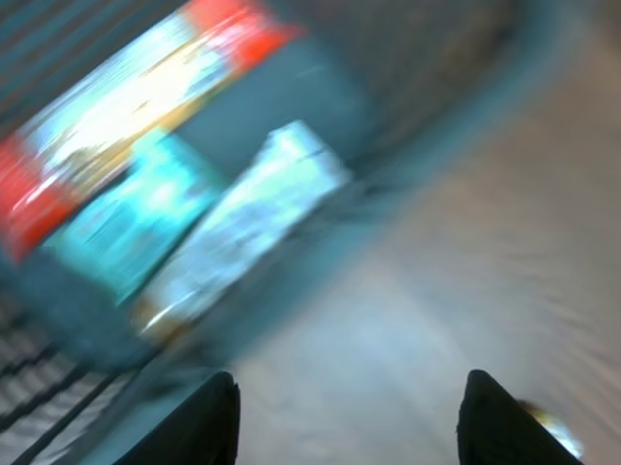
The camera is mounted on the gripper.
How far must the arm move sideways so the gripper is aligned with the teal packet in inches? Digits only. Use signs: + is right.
-7.3
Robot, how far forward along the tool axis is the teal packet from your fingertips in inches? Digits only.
11.5
